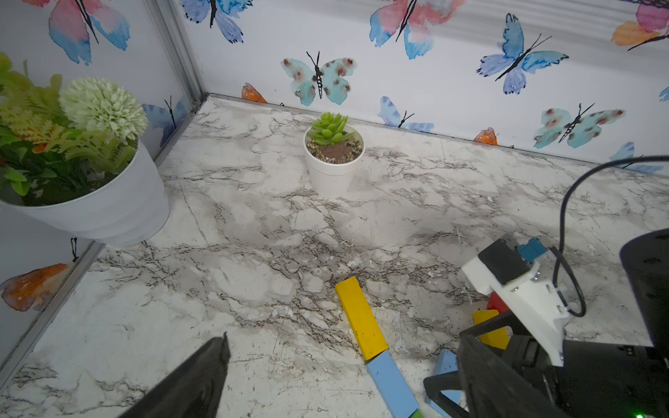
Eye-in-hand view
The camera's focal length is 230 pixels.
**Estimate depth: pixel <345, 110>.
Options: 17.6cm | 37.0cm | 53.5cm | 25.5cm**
53.5cm

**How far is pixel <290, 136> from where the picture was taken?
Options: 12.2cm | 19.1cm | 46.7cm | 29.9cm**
46.7cm

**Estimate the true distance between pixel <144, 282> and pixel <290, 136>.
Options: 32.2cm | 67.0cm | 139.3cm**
32.2cm

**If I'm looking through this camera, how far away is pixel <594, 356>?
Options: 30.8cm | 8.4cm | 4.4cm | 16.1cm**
16.1cm

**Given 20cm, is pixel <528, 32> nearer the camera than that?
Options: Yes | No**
No

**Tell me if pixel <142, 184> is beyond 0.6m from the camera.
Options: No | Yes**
No

